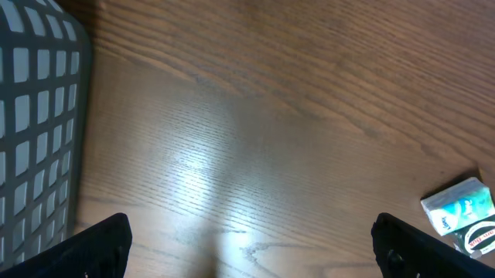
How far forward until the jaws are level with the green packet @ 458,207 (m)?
about 0.183m

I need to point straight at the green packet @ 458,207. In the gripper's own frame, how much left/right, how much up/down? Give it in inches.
10.8in to the right and 5.9in down

